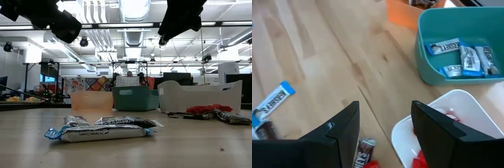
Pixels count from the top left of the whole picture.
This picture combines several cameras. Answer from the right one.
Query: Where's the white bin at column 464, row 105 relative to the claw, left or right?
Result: Right
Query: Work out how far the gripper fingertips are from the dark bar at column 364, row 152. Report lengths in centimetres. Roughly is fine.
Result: 18 centimetres
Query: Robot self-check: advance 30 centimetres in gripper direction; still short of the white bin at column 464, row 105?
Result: No
